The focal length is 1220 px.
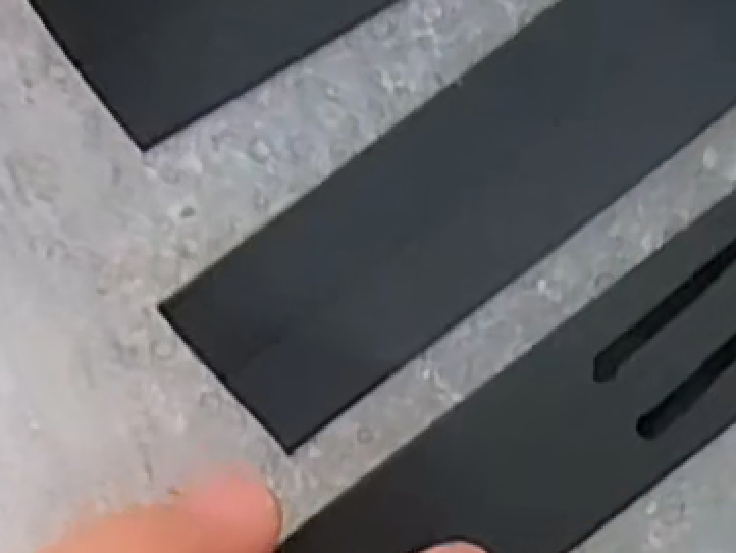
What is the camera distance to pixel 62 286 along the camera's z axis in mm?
171

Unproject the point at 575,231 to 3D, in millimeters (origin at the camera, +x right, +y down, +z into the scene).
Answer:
(30, -6, 170)

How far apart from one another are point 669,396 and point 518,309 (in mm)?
25

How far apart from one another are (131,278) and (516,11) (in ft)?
0.21

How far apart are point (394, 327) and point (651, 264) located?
37 mm

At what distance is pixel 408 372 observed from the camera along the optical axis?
170mm

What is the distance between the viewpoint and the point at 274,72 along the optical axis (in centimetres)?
17.1

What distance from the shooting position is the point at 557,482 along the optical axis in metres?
0.17

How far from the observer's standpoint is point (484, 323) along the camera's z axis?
0.17 meters

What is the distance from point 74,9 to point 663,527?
0.346ft

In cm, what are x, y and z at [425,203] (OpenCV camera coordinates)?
(0.8, -1.0, 16.9)

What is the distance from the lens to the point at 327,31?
0.17m

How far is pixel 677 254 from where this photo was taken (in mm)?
169

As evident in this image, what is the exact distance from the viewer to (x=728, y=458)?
0.17 meters

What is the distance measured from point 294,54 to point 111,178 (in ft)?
0.10

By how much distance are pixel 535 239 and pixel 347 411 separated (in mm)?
35

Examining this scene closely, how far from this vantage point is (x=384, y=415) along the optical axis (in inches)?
6.71

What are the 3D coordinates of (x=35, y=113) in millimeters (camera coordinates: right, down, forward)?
(-43, -21, 172)
